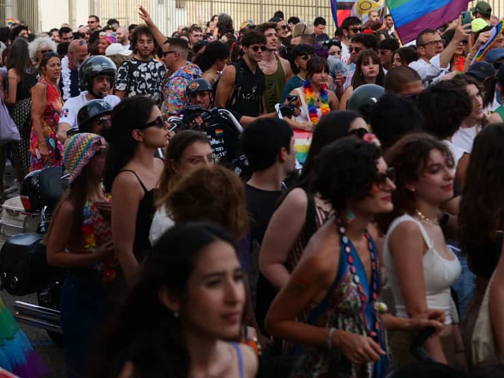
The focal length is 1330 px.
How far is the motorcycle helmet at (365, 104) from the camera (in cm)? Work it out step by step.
Edges: (380, 85), (359, 114)
Real span ≈ 21.9 cm
Span in pixels = √((380 − 359)² + (114 − 85)²) = 36 px
Distance = focal length × real span / span in pixels = 1330 × 21.9 / 36 = 809.1 cm
